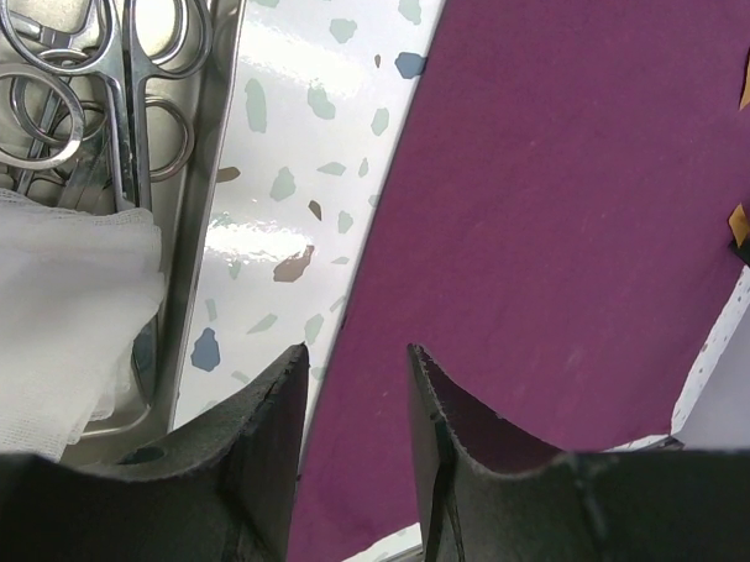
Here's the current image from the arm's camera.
- gap fingertips the cloth seen at (71, 281) (inches): 3.4
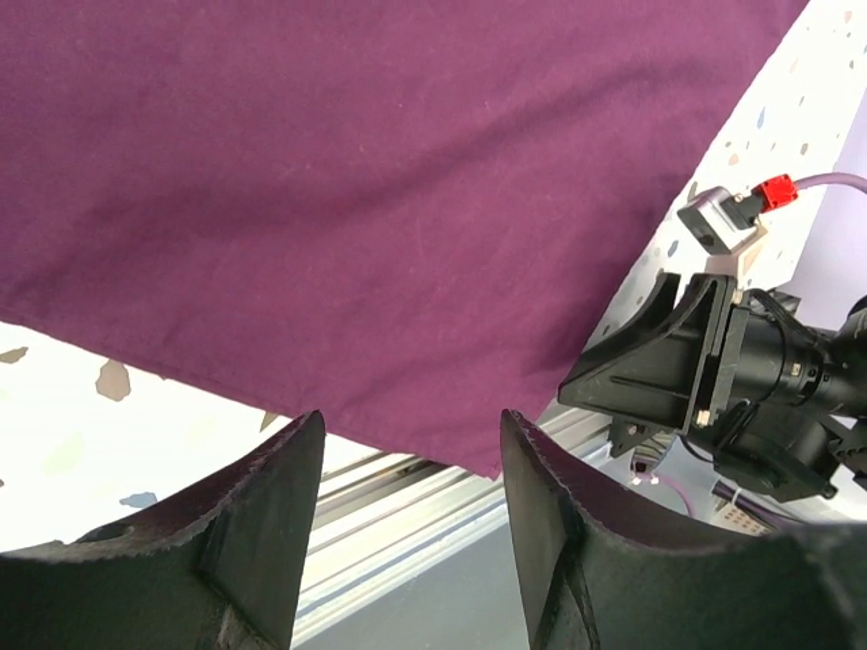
- gap fingertips the cloth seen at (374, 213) (inches): 4.9
